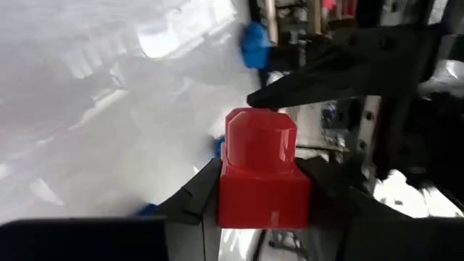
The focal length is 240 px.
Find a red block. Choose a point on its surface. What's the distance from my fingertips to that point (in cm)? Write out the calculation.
Where the fingertips would meet: pixel (253, 171), depth ≈ 10.9 cm
Red block: pixel (264, 185), depth ≈ 7.9 cm
Forward = object depth - fingertip depth = 7.9 - 10.9 = -3.0 cm
Right of the fingertips ≈ 0.1 cm
Down from the fingertips ≈ 0.0 cm
Distance = sqrt(forward^2 + right^2 + down^2) = sqrt((-3.0)^2 + 0.1^2 + 0.0^2) = 3.0 cm
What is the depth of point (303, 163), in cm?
9.8
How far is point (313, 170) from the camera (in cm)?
9.0
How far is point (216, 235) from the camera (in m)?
0.082
